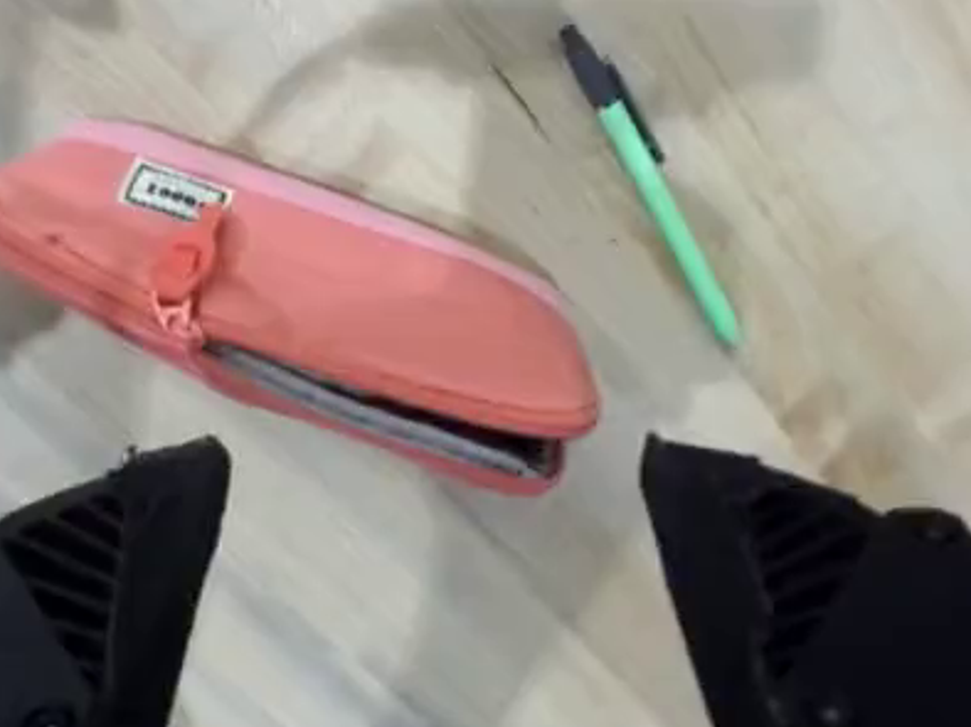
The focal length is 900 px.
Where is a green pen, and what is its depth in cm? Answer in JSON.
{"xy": [597, 75], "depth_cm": 34.0}
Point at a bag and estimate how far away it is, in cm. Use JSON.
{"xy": [346, 319], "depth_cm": 30.4}
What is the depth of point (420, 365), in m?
0.298
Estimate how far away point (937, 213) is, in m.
0.369
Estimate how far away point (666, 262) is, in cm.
37.5
